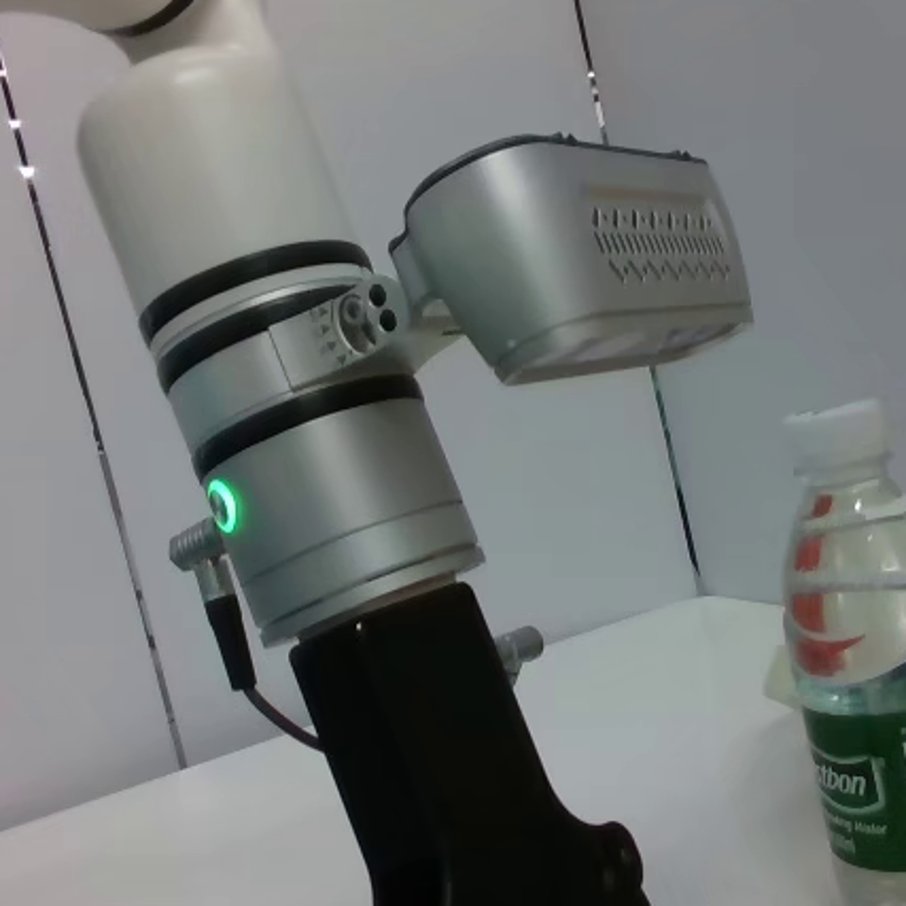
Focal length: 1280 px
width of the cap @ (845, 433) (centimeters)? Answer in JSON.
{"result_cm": 1.8}
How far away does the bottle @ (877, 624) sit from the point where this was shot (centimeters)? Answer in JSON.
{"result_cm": 41.1}
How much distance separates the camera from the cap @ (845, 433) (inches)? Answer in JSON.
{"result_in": 16.3}
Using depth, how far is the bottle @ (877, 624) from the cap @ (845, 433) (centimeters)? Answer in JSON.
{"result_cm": 6.2}
